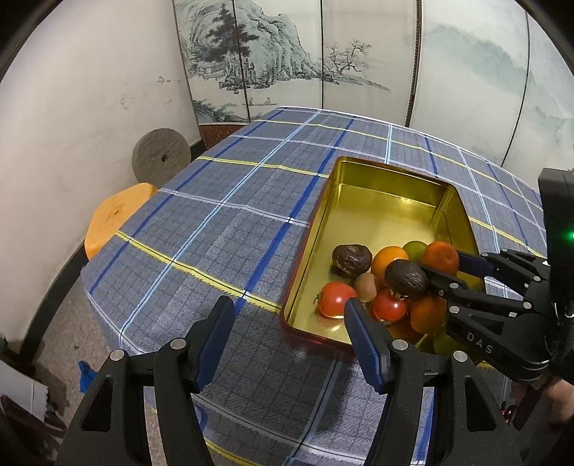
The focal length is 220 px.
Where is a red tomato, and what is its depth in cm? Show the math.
Location: (333, 295)
Opposite edges: (323, 315), (345, 283)
Size in the image = sqrt((345 - 323)^2 + (315 - 283)^2) = 39 px
True size ≈ 3.1 cm
Distance from the camera = focal length * true size / size in the image = 220 * 3.1 / 39 = 17.5 cm
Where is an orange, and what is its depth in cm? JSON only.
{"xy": [439, 256], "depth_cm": 15.6}
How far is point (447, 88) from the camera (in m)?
0.517
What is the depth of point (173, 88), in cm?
115.1
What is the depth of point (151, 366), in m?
0.062
